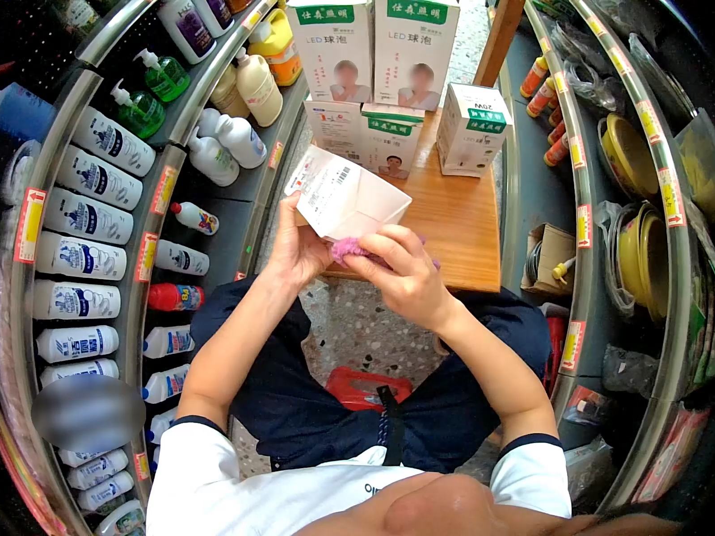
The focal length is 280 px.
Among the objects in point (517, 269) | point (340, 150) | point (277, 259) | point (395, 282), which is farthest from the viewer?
point (517, 269)

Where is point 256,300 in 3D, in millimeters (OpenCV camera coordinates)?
(-124, 41, 322)

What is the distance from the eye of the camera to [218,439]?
221mm

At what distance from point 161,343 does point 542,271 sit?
1011 millimetres

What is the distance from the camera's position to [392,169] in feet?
1.429

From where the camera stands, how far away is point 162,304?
55.0 cm

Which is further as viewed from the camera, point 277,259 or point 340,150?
point 340,150

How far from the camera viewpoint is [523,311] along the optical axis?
0.376m

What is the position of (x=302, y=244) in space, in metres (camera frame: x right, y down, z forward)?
(-0.074, -0.032, 0.367)

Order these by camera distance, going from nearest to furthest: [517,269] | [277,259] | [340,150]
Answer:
1. [277,259]
2. [340,150]
3. [517,269]

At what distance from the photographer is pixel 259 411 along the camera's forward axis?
0.440 m

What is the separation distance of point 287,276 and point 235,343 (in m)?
0.111

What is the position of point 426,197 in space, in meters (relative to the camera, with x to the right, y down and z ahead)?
(0.122, -0.123, 0.462)

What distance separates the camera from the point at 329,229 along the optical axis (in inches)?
10.67

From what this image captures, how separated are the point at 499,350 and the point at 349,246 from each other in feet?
0.755

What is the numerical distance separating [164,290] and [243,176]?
0.437 metres

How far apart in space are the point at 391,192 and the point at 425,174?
0.723 feet

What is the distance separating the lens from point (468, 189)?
0.451m

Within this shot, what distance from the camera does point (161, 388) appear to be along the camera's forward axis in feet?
1.764

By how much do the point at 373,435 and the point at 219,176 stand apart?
2.524 feet

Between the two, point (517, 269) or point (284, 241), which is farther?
point (517, 269)

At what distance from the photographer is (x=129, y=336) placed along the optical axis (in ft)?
1.273
